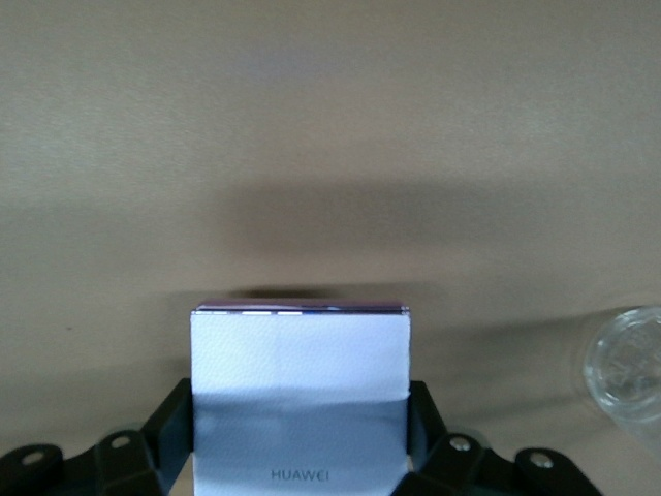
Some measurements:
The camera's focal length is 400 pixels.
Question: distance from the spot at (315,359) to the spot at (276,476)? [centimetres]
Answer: Roughly 4.2 cm.

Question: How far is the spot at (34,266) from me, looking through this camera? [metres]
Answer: The spot at (34,266) sits about 0.160 m away.

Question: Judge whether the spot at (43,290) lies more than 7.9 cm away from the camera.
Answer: yes

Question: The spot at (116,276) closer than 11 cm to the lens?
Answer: no

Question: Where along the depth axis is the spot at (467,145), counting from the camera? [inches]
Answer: Close to 6.9 in.

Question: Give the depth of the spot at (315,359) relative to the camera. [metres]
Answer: Depth: 0.130 m.

